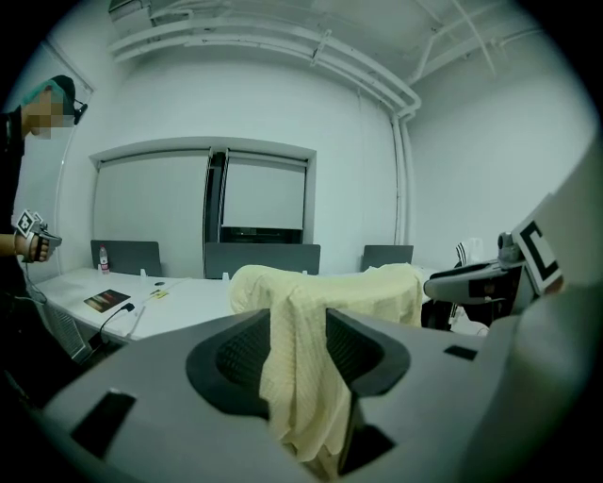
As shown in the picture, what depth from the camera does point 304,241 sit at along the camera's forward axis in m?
1.242

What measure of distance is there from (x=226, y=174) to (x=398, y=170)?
5.871ft

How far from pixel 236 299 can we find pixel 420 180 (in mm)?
2077

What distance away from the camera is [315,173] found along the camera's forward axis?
1079mm

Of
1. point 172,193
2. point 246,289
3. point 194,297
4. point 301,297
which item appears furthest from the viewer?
point 172,193

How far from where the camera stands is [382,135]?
1.284 meters

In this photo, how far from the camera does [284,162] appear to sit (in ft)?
3.743

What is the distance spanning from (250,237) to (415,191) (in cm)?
191.1

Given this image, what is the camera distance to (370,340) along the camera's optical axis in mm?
65

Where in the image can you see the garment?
(300, 358)

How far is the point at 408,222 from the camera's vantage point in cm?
141.7

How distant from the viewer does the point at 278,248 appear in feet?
3.105

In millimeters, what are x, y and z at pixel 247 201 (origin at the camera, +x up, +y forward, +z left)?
(314, 1091, 434)

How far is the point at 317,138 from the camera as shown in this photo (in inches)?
41.17

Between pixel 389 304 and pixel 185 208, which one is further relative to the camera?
pixel 185 208

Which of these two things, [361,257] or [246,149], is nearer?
[246,149]

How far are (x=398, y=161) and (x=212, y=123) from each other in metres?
1.893

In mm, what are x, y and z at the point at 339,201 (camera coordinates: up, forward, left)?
(325, 1150, -324)
